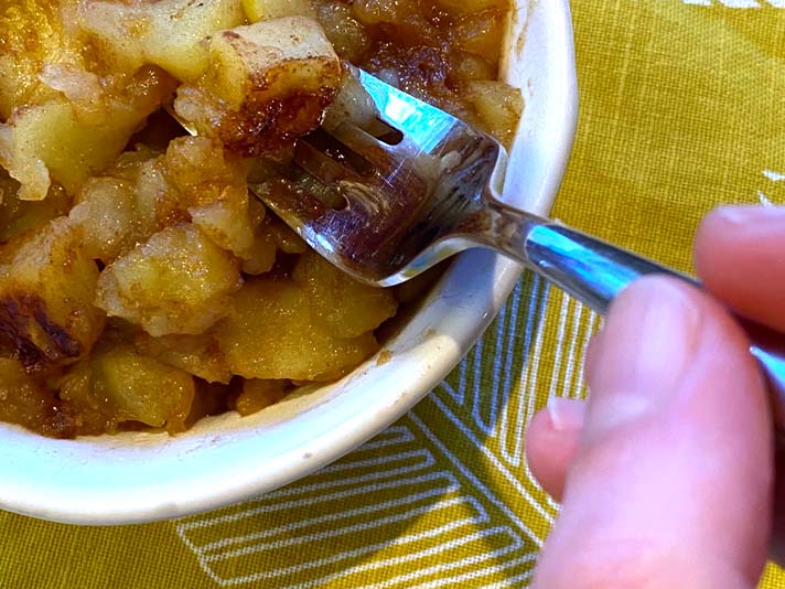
The fried apple chunk at pixel (72, 136) — depth? Roughly is fine. Answer: 202 millimeters
Which is further off, pixel (268, 403) or pixel (753, 224)? Answer: pixel (268, 403)
From the camera, how far is pixel (488, 534)? Roughly is fine. Answer: 231 millimeters
Measure how far pixel (753, 224) and the fried apple chunk at pixel (72, 136) are from each other. Roughly is fine. Answer: 93 millimeters
What's the distance to pixel (127, 79) from the camera position? Roughly is fine. Answer: 203 millimeters
If I drew a straight line from pixel (127, 79) to pixel (268, 403), how long would it be? Roughly is fine. Answer: 50 millimeters
